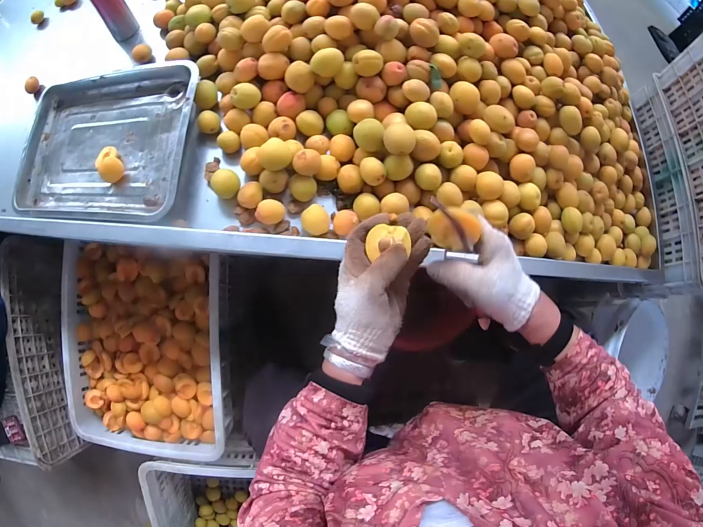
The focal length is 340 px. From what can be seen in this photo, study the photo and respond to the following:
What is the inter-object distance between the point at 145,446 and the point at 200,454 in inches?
5.15

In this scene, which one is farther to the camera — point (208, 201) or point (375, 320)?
point (208, 201)

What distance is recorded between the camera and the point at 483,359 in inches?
32.39

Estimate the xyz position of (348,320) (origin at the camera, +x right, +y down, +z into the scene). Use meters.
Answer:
(-0.002, 0.057, 0.337)

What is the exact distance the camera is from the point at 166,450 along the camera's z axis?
19.81 inches

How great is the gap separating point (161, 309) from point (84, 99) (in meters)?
0.437

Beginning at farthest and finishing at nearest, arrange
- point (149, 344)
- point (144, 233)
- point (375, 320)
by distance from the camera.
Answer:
point (149, 344) → point (144, 233) → point (375, 320)

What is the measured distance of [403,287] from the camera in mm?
374

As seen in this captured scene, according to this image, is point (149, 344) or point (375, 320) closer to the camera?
point (375, 320)

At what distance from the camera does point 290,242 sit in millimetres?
415

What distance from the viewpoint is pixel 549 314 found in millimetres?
301

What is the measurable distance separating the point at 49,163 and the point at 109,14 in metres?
0.310

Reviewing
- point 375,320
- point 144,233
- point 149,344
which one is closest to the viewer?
point 375,320

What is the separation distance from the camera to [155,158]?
0.438 m

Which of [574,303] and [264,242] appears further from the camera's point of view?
[574,303]

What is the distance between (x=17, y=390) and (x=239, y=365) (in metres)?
0.508

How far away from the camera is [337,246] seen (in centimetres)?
43.3

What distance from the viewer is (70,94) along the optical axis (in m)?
0.406

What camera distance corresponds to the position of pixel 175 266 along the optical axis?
611mm

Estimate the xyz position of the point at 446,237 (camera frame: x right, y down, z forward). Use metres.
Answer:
(0.092, -0.024, 0.322)

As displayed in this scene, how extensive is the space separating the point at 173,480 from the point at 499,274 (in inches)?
30.93

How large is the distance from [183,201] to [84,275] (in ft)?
1.097

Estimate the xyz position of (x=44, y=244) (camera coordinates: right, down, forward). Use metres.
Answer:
(-0.731, -0.038, 0.573)
